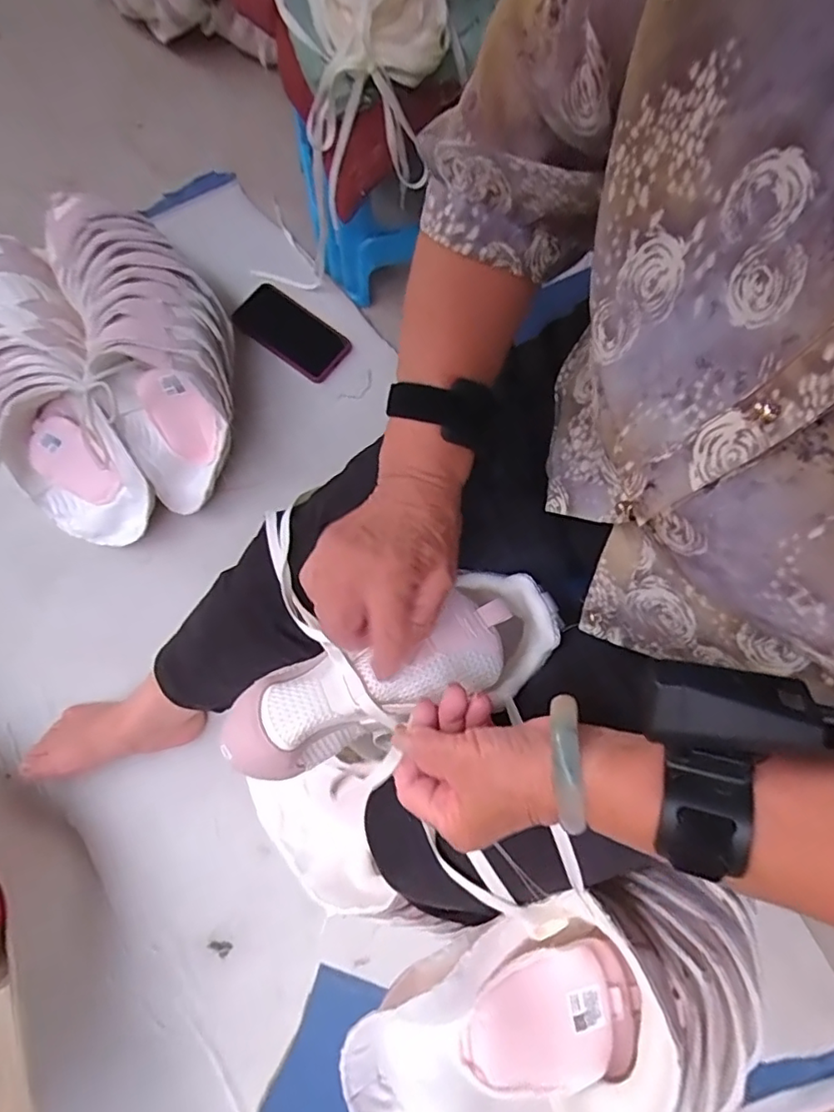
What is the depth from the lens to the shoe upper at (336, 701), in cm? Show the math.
Edge pixels: (236, 770), (553, 606)
True span across the view ≈ 24.4 cm
Span in the image = sqrt((553 - 236)^2 + (770 - 606)^2) = 357 px
Focal length ≈ 570 px
Depth = focal length * true span / span in the image = 570 * 24.4 / 357 = 39.0 cm
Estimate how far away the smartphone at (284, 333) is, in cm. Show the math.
Edge pixels: (245, 300), (337, 366)
True span across the view ≈ 16.4 cm
Span in the image = sqrt((337 - 245)^2 + (366 - 300)^2) = 113 px
Depth = focal length * true span / span in the image = 570 * 16.4 / 113 = 82.7 cm
